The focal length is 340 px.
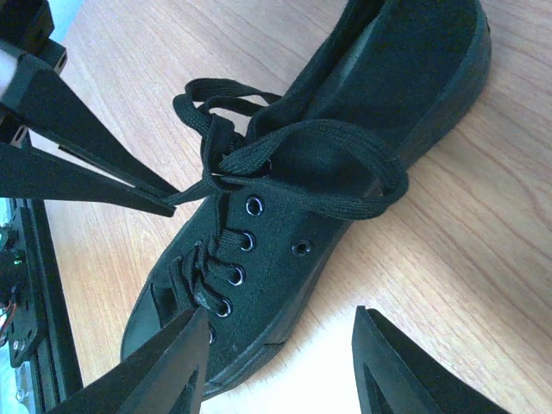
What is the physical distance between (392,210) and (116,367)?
0.134 metres

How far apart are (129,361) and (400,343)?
0.053 metres

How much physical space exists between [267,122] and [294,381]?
130 mm

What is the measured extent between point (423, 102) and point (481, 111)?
0.038 m

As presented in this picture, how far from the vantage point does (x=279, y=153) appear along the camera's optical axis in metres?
0.133

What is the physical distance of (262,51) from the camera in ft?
0.770

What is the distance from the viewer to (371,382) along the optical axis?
0.081 metres

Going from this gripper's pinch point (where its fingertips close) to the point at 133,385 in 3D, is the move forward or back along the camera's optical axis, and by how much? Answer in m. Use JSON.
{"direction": "back", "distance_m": 0.041}

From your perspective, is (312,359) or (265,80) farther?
(265,80)

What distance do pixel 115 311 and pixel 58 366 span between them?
4.04 inches

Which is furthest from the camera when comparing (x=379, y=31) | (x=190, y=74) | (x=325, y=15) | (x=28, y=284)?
(x=28, y=284)

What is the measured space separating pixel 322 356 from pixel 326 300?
27mm

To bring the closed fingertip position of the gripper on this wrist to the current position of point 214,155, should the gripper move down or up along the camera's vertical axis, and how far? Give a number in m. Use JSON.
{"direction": "up", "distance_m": 0.054}

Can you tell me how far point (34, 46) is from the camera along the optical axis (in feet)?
0.460

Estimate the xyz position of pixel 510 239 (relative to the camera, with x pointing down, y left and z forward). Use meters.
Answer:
(0.013, -0.092, 0.131)

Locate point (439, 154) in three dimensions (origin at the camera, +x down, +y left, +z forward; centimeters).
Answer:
(-2.3, -7.4, 15.3)

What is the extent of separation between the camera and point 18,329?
0.364 m

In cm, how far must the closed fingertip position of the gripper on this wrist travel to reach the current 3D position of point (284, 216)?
5.2

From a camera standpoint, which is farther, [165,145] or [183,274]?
[165,145]

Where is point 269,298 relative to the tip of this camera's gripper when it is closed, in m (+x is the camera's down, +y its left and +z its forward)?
(0.006, 0.004, 0.051)

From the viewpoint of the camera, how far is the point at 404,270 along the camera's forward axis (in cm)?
15.2

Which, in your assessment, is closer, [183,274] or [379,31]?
[379,31]

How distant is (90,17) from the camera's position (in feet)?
1.452

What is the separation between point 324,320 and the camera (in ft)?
0.557

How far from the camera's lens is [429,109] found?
13.0cm

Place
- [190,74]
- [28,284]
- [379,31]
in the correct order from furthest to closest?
[28,284], [190,74], [379,31]

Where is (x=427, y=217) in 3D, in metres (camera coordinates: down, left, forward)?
(0.005, -0.067, 0.151)
